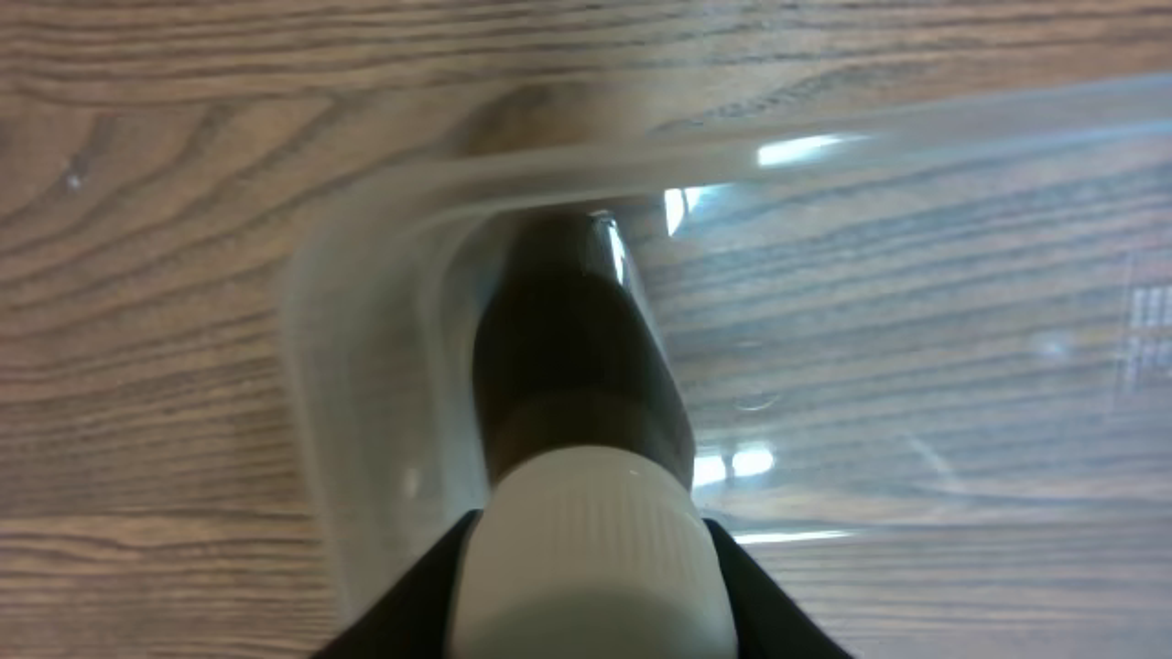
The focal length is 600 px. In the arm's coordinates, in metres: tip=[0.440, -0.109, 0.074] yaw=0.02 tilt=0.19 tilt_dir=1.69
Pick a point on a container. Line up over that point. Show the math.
Container: at (901, 259)
Going straight down, the gripper lands at: (591, 373)
Offset right in the picture ≈ 0.086 m
Offset up in the picture ≈ 0.034 m
Picture right, in the arm's axes = (cos(yaw), sin(yaw)) = (cos(0.02), sin(0.02)) = (1.000, 0.020)
Picture up, in the arm's axes = (-sin(yaw), cos(yaw)) = (-0.020, 1.000)
Move = offset right × picture right + offset up × picture up = 0.086 × (1.000, 0.020) + 0.034 × (-0.020, 1.000) = (0.085, 0.036) m
New position = tip + move = (0.440, -0.109) + (0.085, 0.036) = (0.525, -0.073) m
Distance to move = √(0.085² + 0.036²) = 0.092 m
Lined up before the move (within 0.02 m)? 0.092 ≥ 0.02, so no
